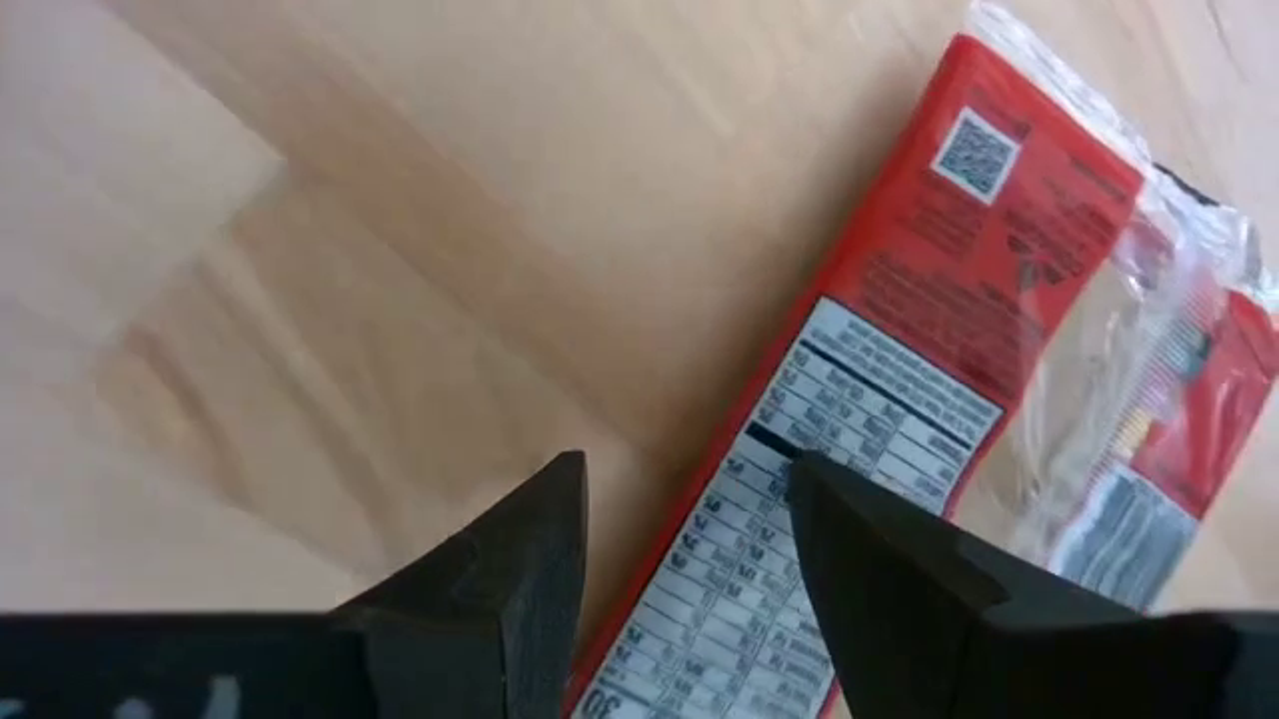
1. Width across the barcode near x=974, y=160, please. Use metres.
Around 0.011 metres across.
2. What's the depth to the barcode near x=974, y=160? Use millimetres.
Roughly 104 millimetres.
